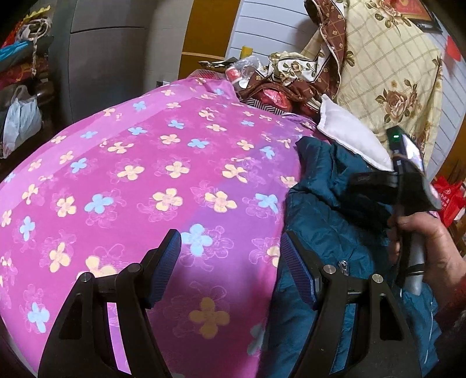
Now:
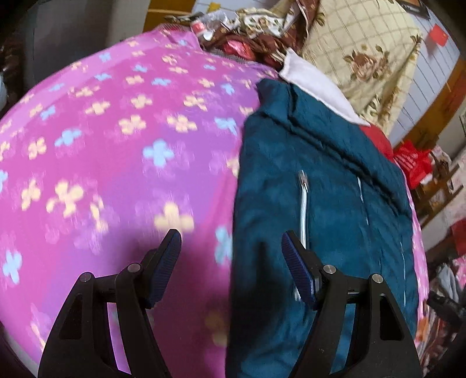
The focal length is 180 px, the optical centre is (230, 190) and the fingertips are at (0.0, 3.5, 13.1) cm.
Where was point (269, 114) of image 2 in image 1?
[312, 189]
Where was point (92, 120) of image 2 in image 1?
[125, 189]
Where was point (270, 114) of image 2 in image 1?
[312, 189]
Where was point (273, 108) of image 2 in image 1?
[316, 180]
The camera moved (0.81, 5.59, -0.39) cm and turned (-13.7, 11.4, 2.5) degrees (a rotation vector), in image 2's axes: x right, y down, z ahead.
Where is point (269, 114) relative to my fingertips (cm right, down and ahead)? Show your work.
Match in image 1: (312, 189)
Lens distortion: too large to triangulate
Depth ≈ 28.0 cm
Right of the camera ≈ 6.7 cm
Down from the camera ≈ -12.8 cm
From the fingertips = (right, down, depth) - fingertips = (6.7, -12.8, 28.0) - (0.0, 3.5, 13.1) = (6.7, -16.3, 14.9) cm
Between the fingers? no
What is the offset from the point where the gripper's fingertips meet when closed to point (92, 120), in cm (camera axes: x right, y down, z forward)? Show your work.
Match in image 1: (125, 189)
Lens distortion: too large to triangulate
Depth ≈ 19.2 cm
Right of the camera ≈ -20.4 cm
Down from the camera ≈ -10.3 cm
From the fingertips = (right, down, depth) - fingertips = (-20.4, -10.3, 19.2) - (0.0, 3.5, 13.1) = (-20.4, -13.8, 6.1) cm
Between the fingers? no
